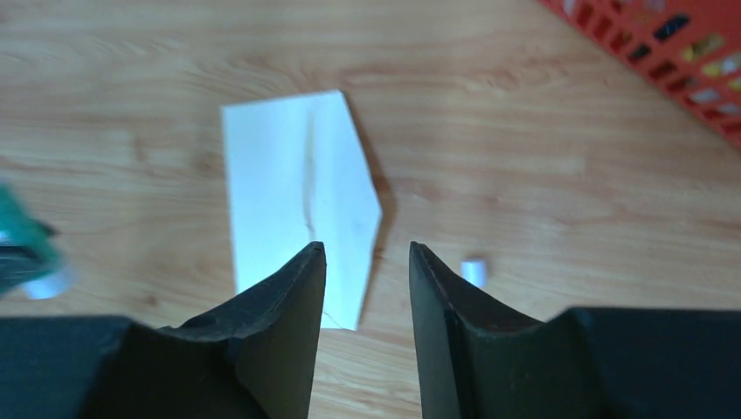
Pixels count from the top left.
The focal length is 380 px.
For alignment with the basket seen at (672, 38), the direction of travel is right.
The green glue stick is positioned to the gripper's left.
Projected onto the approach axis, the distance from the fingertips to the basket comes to 12 centimetres.
